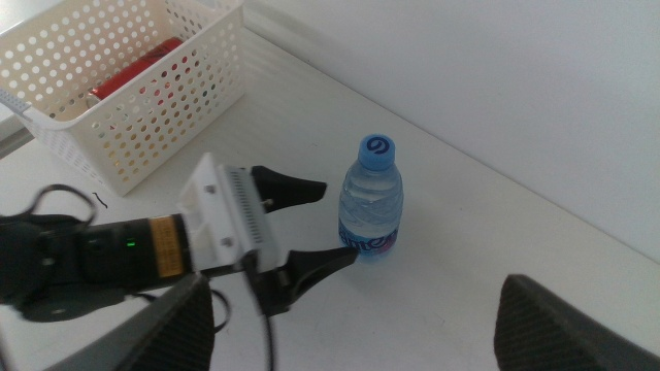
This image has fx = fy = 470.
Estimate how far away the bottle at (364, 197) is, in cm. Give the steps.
Physical span ≈ 5.8 cm
Edge pixels: (340, 197), (402, 197)
Apparent span = 402 - 340 = 62 px
Depth = focal length × physical span / apparent span = 470 × 5.8 / 62 = 44.0 cm
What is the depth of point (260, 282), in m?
0.341
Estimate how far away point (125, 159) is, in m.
0.532
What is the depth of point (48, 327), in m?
0.479
